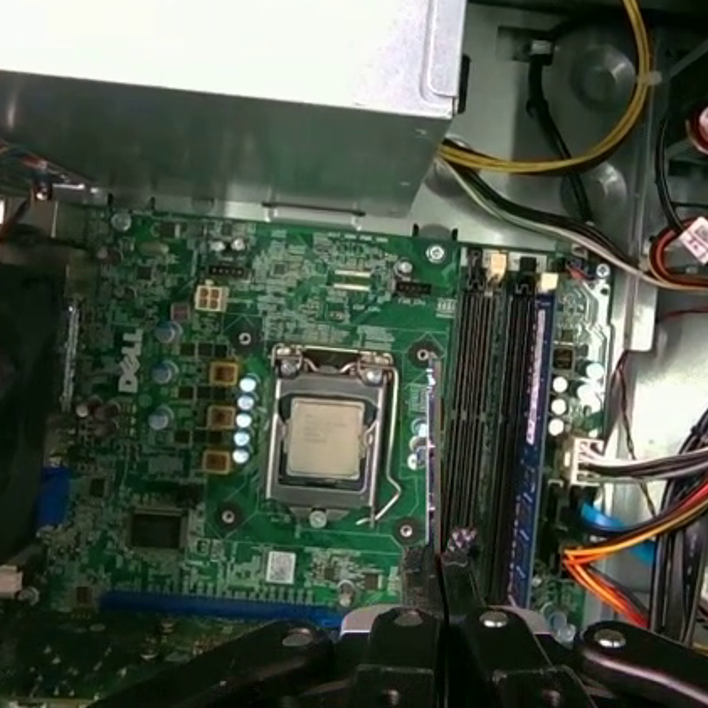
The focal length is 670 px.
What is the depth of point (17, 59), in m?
0.137
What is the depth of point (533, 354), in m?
0.272
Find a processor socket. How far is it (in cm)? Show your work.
Position in the image: (333, 417)
Endpoints: (327, 512), (336, 350)
Size in the image = sqrt((336 - 327)^2 + (512 - 350)^2) = 162 px
Actual size ≈ 6.7 cm
Depth = focal length * actual size / size in the image = 670 * 6.7 / 162 = 27.7 cm
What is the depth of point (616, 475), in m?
0.252
